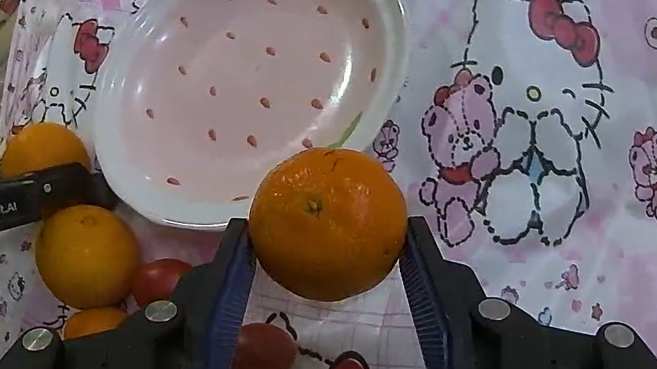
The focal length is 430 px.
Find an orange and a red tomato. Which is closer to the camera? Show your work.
Orange: at (327, 221), depth: about 10.3 cm
Red tomato: at (156, 278), depth: about 19.2 cm
Depths: 10.3 < 19.2
Closer: orange
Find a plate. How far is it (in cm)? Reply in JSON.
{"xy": [272, 51], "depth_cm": 26.3}
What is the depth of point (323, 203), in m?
0.105
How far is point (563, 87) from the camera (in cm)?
18.4
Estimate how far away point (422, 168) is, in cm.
19.2
